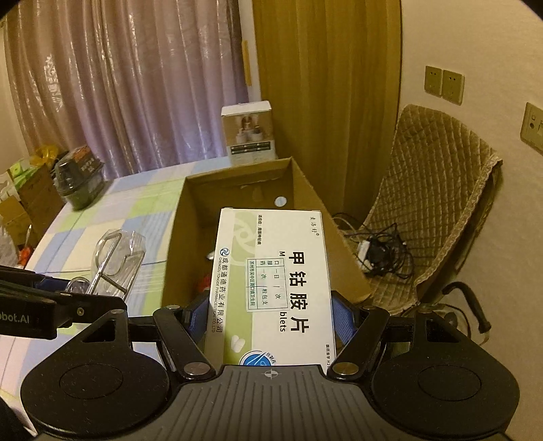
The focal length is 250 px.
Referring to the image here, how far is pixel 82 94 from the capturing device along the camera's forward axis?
1123 mm

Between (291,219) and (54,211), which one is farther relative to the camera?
(54,211)

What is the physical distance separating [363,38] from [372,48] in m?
0.047

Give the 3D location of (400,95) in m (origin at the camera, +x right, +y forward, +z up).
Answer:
(0.466, 0.723, 0.499)

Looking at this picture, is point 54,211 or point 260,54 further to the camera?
point 54,211

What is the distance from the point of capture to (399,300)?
2.268 feet

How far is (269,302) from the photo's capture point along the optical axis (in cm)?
12.5

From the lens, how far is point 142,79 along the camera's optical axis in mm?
1214

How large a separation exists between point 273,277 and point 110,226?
2.037 ft

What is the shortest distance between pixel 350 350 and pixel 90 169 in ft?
2.893

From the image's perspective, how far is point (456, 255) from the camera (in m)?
0.586

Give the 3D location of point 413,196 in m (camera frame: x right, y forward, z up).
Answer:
(0.443, 0.694, 0.118)

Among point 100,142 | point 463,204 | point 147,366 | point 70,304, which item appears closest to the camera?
point 147,366

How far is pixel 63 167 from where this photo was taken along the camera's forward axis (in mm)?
564

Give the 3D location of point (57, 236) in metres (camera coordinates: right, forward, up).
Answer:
(-0.647, 0.573, -0.004)

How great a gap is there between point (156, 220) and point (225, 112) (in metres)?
0.327

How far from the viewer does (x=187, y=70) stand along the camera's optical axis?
1245mm

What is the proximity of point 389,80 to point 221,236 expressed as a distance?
0.881 meters

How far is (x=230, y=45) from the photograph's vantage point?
3.832ft

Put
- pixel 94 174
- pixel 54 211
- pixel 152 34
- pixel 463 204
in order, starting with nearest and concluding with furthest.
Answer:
pixel 463 204 < pixel 94 174 < pixel 152 34 < pixel 54 211

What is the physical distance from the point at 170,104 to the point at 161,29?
1.729 ft

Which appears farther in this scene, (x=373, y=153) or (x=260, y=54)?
(x=373, y=153)

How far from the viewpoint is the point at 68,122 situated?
122.5 cm
